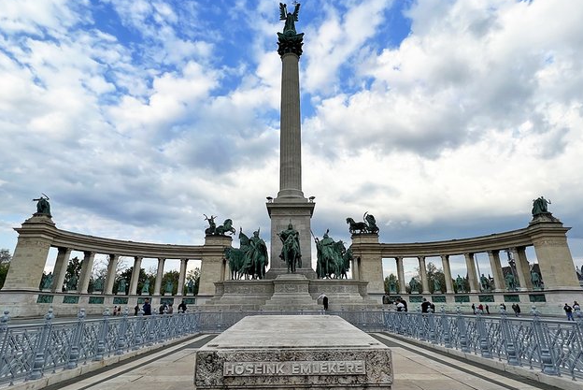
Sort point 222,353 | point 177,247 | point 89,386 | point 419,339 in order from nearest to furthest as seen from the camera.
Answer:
point 222,353
point 89,386
point 419,339
point 177,247

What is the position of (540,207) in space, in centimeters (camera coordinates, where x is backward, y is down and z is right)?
(-4577, 181, 3483)

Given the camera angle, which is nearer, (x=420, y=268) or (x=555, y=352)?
(x=555, y=352)

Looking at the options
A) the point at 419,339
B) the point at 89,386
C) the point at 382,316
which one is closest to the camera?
the point at 89,386

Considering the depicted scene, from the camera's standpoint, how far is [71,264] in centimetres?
7694

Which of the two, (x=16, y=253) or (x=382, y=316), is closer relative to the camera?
(x=382, y=316)

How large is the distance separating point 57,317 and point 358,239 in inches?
1784

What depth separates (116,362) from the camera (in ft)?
34.0

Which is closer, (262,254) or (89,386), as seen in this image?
(89,386)

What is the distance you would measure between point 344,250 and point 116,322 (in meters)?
23.5

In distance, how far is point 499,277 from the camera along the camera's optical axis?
1938 inches

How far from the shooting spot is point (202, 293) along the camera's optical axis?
5432 cm

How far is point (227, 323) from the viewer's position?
20369 mm

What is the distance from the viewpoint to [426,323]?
1475 cm

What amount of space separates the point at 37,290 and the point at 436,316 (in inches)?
1915

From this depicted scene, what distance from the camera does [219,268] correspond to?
5624 cm

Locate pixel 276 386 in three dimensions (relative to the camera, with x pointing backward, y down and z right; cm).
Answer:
(-474, 281, -22)

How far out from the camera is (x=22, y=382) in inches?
280

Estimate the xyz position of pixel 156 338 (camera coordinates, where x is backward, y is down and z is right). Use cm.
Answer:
(-1444, 637, -598)

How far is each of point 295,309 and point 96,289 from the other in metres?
45.8

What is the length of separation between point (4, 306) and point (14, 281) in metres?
3.07

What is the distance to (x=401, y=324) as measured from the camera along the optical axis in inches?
712

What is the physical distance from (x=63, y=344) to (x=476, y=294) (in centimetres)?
5281
